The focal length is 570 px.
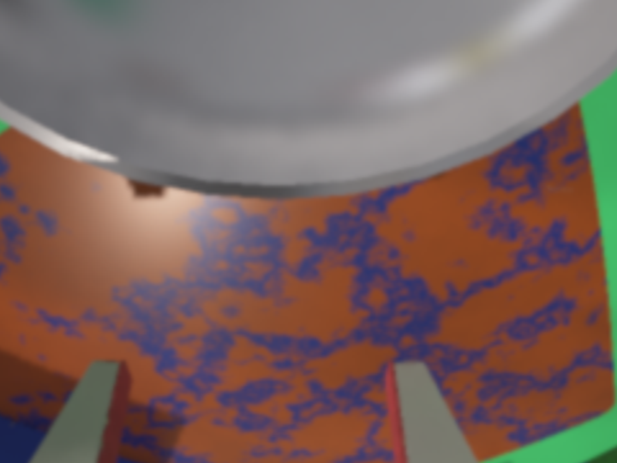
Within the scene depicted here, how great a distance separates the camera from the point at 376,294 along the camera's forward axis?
0.172 m

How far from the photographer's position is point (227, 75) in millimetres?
100

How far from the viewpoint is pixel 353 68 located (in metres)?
0.101

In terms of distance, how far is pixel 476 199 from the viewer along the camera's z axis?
0.149m

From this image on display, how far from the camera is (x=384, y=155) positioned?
95mm

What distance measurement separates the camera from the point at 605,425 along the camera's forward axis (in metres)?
0.267

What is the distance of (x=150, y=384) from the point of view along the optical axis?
0.654 ft

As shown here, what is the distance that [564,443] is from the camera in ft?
0.898

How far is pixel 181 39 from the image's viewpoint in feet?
0.321
